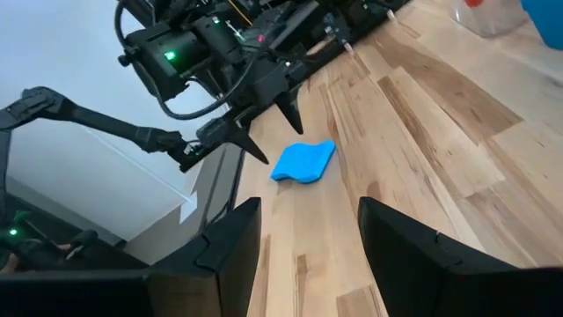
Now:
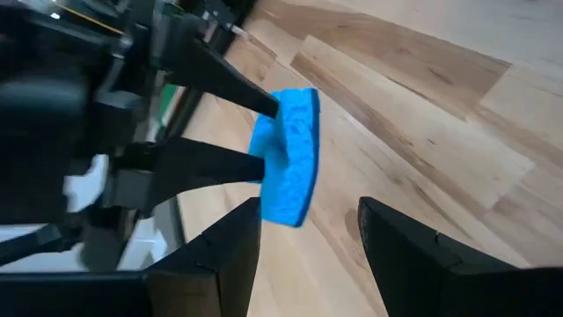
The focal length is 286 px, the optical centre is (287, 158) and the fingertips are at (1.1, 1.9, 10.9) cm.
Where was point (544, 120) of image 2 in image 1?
[524, 156]
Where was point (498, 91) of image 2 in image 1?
[507, 133]
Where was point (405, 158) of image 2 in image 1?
[426, 158]
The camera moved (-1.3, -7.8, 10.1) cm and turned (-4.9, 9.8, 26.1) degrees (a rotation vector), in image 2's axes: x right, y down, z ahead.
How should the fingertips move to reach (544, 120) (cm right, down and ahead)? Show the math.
Match in image 1: (524, 156)
Lens distortion: small
Corrected for the turn = (524, 156) rotated by (4.9, -9.8, -26.1) degrees = (429, 49)
Parallax in x = 429 - 544 = -115 px
Pixels from centre = 429 - 287 = 142 px
Depth = (focal length · move right - pixels from centre · move ahead) / parallax = (286 · (-1.3) - 142 · 10.1) / (-115) = (-371.8 - 1434.2) / (-115) = -1806 / (-115) = 15.7 cm
Right of the camera ≈ 14.3 cm
Down from the camera ≈ -2.1 cm
From the fingertips = (right, down, depth) - fingertips = (14.3, -2.1, 15.7) - (1.1, 1.9, 10.9) = (13.2, -4.0, 4.8) cm
Between the fingers? no
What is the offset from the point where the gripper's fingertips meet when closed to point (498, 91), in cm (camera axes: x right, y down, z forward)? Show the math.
Match in image 1: (507, 133)
Lens distortion: small
Corrected for the turn = (507, 133) rotated by (4.9, -9.8, -26.1) degrees = (408, 35)
Parallax in x = 408 - 498 = -90 px
Pixels from centre = 408 - 287 = 121 px
Depth = (focal length · move right - pixels from centre · move ahead) / parallax = (286 · (-1.3) - 121 · 10.1) / (-90) = (-371.8 - 1222.1) / (-90) = -1593.9 / (-90) = 17.7 cm
Right of the camera ≈ 13.2 cm
Down from the camera ≈ -4.2 cm
From the fingertips = (right, down, depth) - fingertips = (13.2, -4.2, 17.7) - (1.1, 1.9, 10.9) = (12.1, -6.1, 6.8) cm
Between the fingers? no
